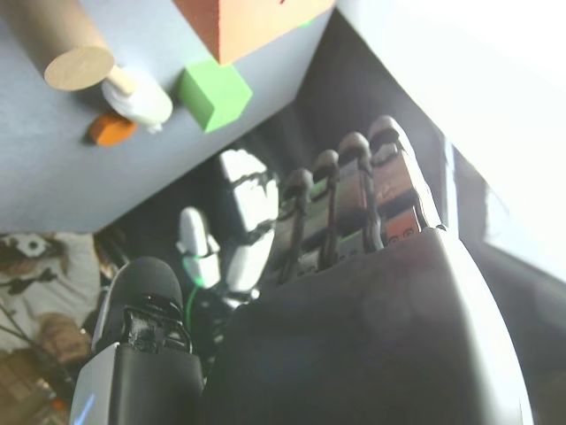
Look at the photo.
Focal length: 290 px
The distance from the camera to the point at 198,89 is 38.6 cm.
